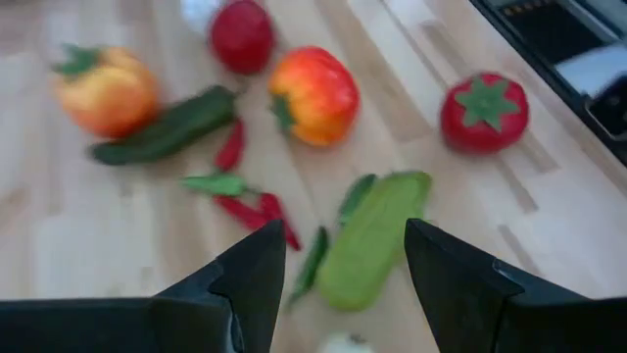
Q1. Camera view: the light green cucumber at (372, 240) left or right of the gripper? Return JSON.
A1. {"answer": "right"}

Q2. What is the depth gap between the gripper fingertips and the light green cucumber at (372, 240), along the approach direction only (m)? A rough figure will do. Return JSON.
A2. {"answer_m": 0.09}

